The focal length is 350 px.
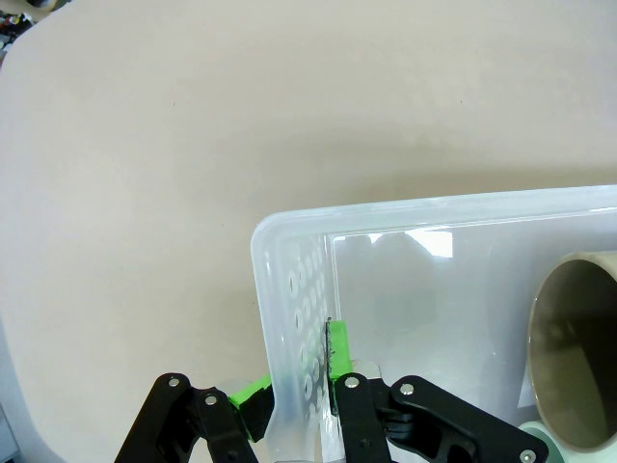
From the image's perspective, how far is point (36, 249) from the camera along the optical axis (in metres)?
0.251

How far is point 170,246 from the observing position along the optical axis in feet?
0.738

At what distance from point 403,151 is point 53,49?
320 millimetres

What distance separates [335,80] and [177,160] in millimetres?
113

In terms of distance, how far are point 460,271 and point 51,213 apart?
0.309 m

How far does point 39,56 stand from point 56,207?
16.0cm

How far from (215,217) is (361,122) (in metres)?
0.107

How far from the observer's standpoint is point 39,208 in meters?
0.246

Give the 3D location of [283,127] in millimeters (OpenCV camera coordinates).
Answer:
(-10, -67, 205)

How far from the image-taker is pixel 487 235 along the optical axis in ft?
0.593

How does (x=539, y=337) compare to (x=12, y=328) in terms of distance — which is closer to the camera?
(x=539, y=337)

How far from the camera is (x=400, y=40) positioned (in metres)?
0.188

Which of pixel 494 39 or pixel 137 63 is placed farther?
pixel 137 63

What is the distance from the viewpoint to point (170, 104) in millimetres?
216

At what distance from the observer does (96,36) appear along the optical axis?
0.733 feet

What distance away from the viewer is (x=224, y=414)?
92 millimetres

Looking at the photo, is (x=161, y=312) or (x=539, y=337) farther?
(x=161, y=312)

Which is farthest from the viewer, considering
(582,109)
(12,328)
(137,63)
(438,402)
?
(12,328)

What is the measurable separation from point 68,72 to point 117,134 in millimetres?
93

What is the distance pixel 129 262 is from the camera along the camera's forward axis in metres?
0.232

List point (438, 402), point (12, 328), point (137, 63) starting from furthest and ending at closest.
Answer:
point (12, 328), point (137, 63), point (438, 402)

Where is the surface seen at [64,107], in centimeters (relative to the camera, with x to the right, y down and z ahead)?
(-20.0, -11.1, 23.3)

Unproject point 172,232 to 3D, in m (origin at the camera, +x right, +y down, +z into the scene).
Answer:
(-0.086, -0.004, 0.224)
